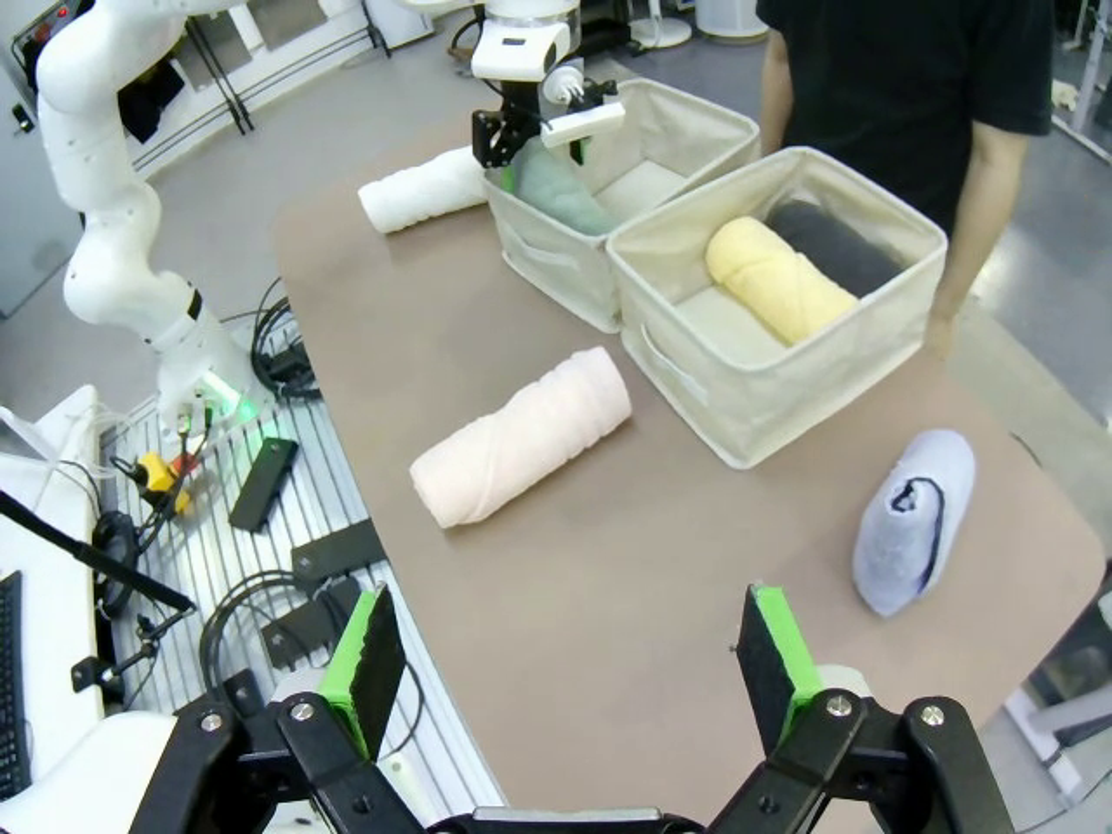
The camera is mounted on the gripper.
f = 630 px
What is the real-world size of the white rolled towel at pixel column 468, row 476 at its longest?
8.4 inches
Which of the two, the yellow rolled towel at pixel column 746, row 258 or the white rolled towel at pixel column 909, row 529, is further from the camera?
The yellow rolled towel
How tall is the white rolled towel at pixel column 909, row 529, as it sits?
7.4 inches
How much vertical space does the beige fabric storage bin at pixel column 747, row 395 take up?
5.7 inches
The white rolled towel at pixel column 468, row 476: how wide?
2.9 inches
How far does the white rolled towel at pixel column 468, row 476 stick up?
2.9 inches
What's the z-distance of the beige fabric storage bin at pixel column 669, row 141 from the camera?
31.2 inches
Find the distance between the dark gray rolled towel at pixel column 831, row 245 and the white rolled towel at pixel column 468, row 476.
17.6 inches
